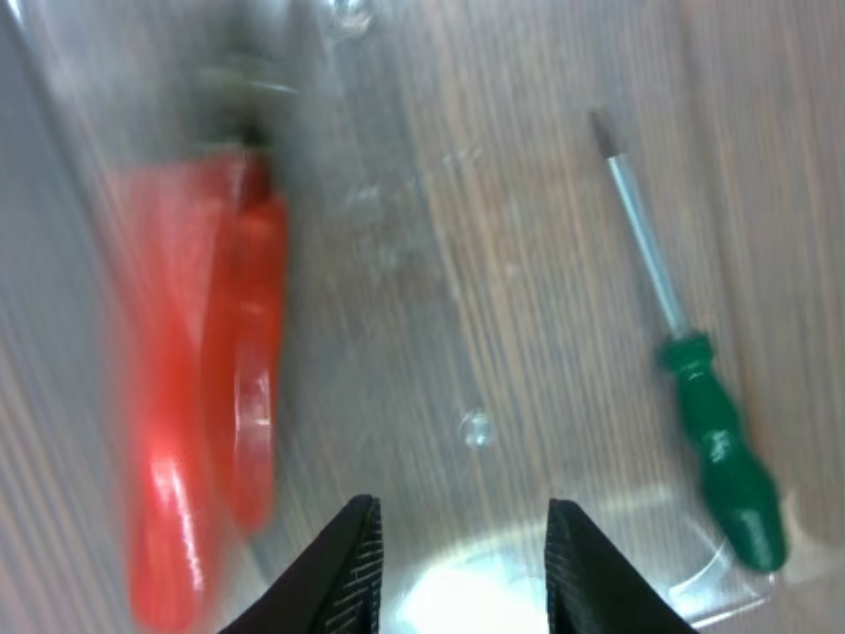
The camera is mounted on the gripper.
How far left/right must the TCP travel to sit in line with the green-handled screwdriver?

Roughly 0.085 m right.

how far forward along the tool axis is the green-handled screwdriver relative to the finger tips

0.065 m in the pointing direction.

